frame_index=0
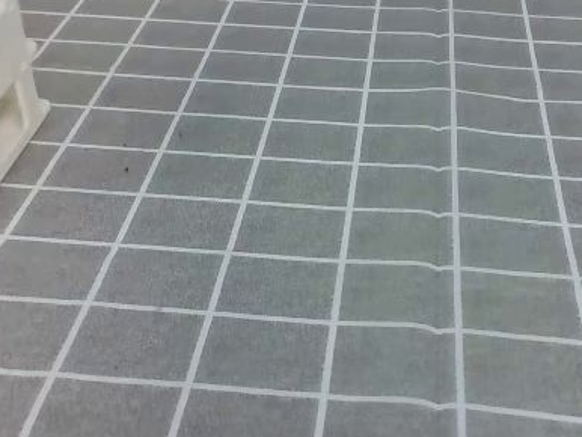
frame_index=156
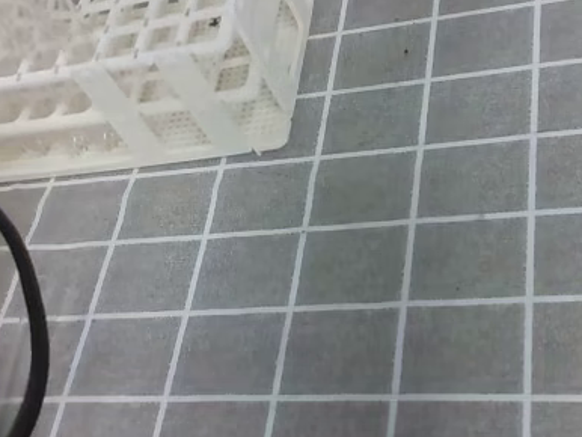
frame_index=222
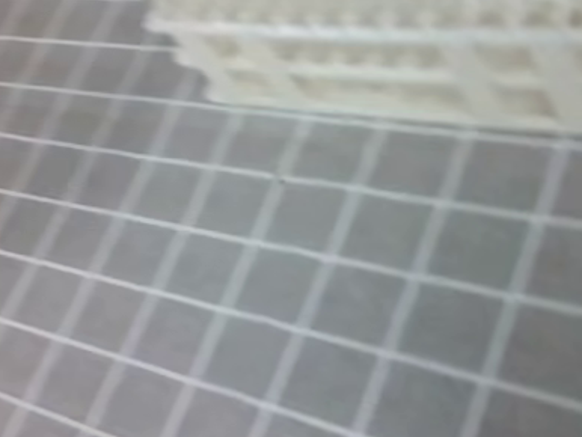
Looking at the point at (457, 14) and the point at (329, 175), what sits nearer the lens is the point at (457, 14).
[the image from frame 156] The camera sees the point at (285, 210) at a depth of 38.8 centimeters.
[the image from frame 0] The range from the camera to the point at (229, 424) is 29.6 centimeters.
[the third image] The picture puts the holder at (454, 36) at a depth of 37.4 centimeters.
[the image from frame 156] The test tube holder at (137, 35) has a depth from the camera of 38.3 centimeters.
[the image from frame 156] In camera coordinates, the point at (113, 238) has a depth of 41.4 centimeters.
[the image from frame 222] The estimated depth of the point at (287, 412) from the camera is 39.9 centimeters.
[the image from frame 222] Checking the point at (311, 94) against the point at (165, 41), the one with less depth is the point at (311, 94).
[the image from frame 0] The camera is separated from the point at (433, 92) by 48.4 centimeters.
